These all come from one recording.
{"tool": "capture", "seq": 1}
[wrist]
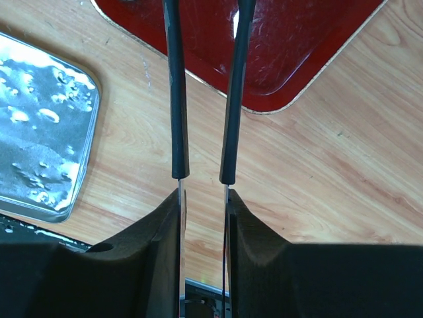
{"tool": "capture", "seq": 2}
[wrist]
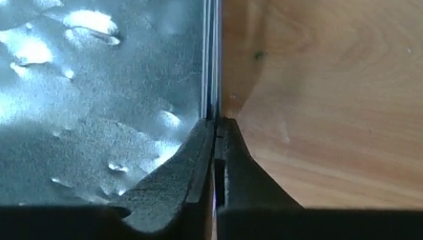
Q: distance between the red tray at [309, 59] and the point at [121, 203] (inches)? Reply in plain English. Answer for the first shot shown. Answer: Around 9.2in.
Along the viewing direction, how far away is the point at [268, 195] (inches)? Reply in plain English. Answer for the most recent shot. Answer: Roughly 3.4in.
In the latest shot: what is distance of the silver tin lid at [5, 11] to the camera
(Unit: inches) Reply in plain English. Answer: 5.5in.
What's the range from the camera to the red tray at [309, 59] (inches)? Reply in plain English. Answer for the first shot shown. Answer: About 8.5in.
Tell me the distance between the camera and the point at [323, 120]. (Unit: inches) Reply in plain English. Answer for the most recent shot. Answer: It's about 6.0in away.
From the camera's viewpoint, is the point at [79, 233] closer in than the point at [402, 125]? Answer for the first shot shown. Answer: no
